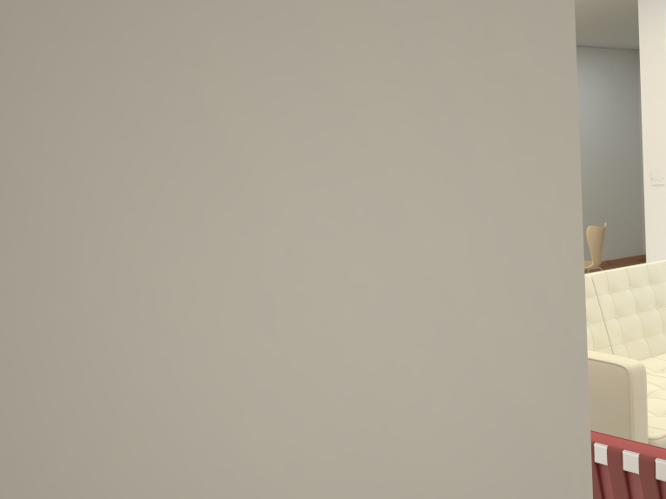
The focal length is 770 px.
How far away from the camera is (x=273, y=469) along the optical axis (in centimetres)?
42

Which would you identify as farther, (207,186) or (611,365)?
(611,365)

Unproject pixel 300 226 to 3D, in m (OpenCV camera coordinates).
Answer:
(-0.02, -0.01, 0.42)

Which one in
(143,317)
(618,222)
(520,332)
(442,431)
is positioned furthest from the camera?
(618,222)

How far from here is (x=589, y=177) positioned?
11.1 m

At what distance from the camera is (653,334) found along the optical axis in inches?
167

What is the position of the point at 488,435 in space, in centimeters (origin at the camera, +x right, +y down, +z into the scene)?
(10, 12, 51)

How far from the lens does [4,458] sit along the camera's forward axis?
34 centimetres

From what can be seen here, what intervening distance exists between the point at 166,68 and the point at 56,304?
4.9 inches

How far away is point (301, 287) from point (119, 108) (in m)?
0.14

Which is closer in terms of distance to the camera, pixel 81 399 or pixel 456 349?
pixel 81 399

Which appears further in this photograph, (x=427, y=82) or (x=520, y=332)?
(x=520, y=332)

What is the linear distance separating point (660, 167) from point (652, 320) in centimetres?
309

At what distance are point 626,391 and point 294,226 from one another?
282cm

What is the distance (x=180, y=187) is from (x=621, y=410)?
2.91 meters

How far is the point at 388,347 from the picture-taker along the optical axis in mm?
457

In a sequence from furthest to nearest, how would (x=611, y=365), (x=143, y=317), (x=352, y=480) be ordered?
1. (x=611, y=365)
2. (x=352, y=480)
3. (x=143, y=317)

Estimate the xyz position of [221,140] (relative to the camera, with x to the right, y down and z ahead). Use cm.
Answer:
(-6, -6, 39)

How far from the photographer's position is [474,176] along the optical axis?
491 mm

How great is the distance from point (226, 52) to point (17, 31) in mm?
101

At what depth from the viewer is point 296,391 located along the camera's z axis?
42 centimetres

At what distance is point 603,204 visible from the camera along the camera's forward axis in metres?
11.3

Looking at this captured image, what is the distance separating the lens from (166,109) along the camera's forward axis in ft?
1.22
